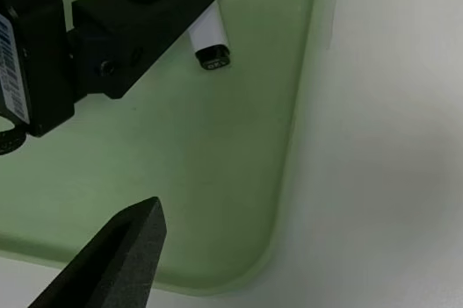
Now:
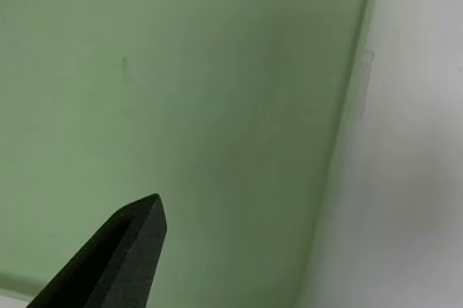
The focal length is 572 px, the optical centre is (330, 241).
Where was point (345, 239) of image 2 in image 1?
[317, 175]
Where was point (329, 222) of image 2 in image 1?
[300, 159]
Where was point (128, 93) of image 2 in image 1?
hidden
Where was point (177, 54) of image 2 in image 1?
out of view
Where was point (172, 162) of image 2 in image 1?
[135, 104]
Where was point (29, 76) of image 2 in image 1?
out of view
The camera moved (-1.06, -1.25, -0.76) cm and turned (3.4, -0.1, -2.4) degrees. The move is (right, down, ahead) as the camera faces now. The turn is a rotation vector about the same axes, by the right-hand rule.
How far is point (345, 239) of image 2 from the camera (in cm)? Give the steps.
Match in image 1: (317, 175)
Lens distortion: small
With the camera's turn undone = (317, 175) rotated by (-3.4, 0.1, 2.4) degrees = (320, 209)
Parallax in y = 209 - 239 = -30 px
Pixels from centre = 209 - 241 = -32 px
Depth = (focal length × move down - pixels from centre × move ahead) / parallax = (572 × (-1.25) - (-32) × (-0.76)) / (-30) = (-715 - 24.32) / (-30) = -739.32 / (-30) = 24.6 cm
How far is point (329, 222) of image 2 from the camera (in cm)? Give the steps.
Match in image 1: (300, 159)
Lens distortion: small
With the camera's turn undone = (300, 159) rotated by (-3.4, 0.1, 2.4) degrees = (304, 192)
Parallax in y = 192 - 222 = -30 px
Pixels from centre = 192 - 241 = -49 px
Depth = (focal length × move down - pixels from centre × move ahead) / parallax = (572 × (-1.25) - (-49) × (-0.76)) / (-30) = (-715 - 37.24) / (-30) = -752.24 / (-30) = 25.1 cm
